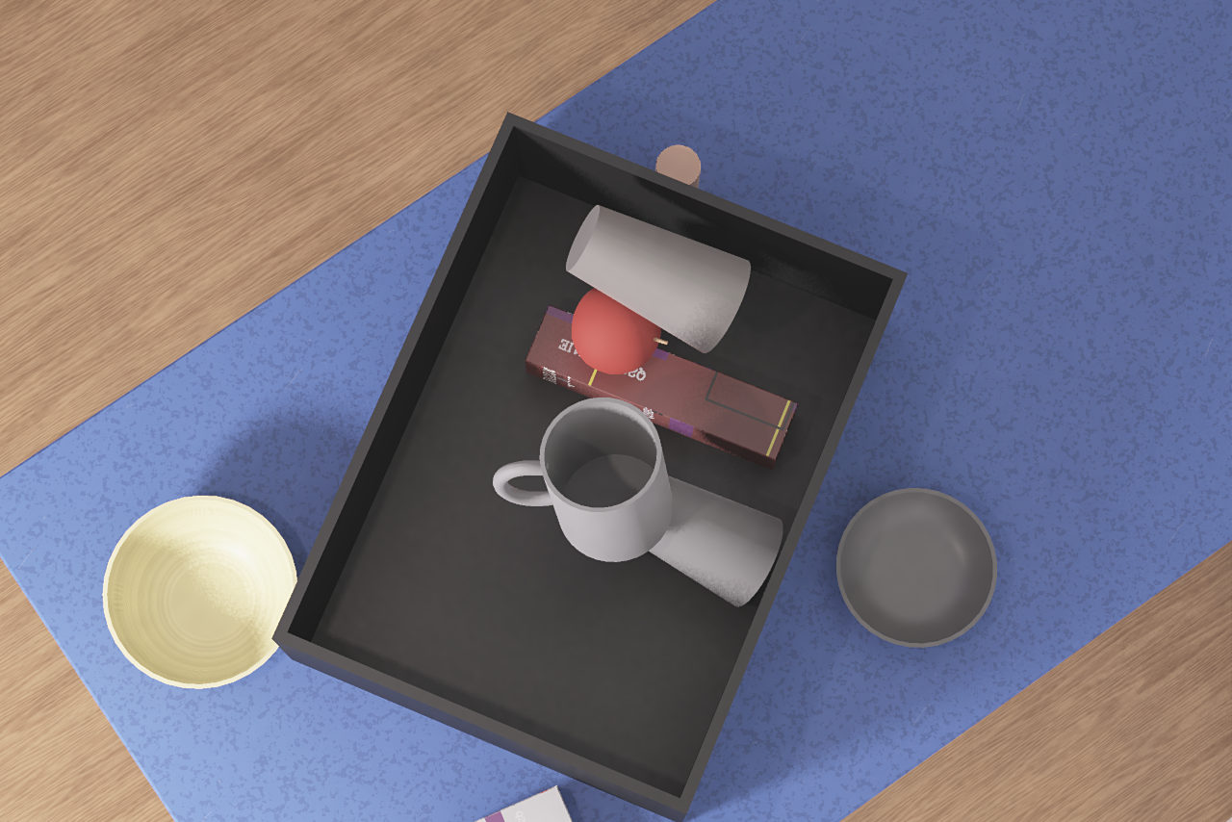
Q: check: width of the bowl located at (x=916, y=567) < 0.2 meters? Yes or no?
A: yes
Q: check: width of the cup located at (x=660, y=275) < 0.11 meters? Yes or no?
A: yes
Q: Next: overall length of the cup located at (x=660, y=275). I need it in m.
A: 0.12 meters
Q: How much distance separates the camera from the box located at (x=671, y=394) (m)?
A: 1.89 meters
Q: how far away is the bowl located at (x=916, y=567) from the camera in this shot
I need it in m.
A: 1.90 meters
